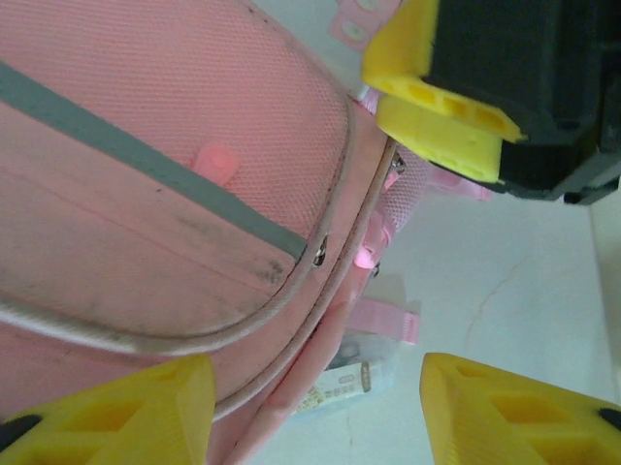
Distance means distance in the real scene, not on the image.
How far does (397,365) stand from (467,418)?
0.265m

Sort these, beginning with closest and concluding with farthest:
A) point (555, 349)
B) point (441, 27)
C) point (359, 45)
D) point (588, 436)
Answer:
point (588, 436) → point (441, 27) → point (359, 45) → point (555, 349)

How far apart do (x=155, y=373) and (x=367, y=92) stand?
0.543ft

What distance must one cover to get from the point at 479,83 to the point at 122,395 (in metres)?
0.118

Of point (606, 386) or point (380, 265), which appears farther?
point (606, 386)

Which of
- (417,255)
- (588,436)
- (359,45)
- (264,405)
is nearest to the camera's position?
(588,436)

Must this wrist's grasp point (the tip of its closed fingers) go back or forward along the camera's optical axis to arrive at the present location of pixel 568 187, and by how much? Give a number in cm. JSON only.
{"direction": "forward", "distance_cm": 5.0}

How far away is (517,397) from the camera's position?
0.232 ft

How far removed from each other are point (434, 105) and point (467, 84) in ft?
0.067

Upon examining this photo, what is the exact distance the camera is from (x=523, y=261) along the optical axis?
1.433 ft

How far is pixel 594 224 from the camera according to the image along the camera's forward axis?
21.61 inches

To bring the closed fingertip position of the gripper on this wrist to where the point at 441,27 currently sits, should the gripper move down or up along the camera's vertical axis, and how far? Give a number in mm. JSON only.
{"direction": "up", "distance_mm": 97}

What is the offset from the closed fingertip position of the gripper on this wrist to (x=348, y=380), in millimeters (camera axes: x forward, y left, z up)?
(194, -27, -77)

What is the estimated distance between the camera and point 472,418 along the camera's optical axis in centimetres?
6.6

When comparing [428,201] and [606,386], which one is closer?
[428,201]

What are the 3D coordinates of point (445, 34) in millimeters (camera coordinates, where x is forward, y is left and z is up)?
(114, -41, 60)

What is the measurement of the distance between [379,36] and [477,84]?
0.047 meters

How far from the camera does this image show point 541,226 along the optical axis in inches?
18.52

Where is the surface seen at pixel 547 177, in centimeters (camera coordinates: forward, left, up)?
(15.8, -9.9, 2.3)

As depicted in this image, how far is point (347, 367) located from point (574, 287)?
0.379 metres

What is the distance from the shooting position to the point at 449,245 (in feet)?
1.221

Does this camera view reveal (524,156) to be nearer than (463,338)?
Yes

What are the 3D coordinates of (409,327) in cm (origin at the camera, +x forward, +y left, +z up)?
(32.9, -8.6, -8.3)

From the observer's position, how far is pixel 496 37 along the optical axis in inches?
4.28

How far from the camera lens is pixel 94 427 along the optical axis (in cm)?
6.7

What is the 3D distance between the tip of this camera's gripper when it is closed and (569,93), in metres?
0.103

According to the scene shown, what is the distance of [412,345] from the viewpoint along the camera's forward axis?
0.329m
